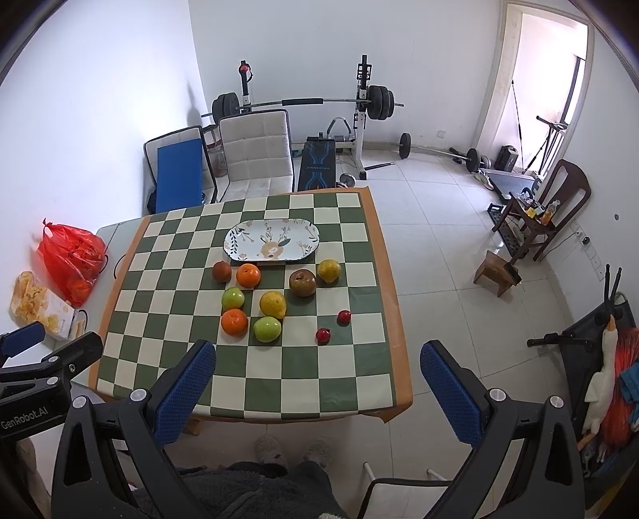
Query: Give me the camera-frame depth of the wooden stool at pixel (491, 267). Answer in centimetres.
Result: ~128.5 cm
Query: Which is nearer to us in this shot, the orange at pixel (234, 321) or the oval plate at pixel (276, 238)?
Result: The orange
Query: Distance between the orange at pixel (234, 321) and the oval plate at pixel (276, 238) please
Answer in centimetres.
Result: ~28.5 cm
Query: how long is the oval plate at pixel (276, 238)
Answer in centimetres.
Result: ~27.6 cm
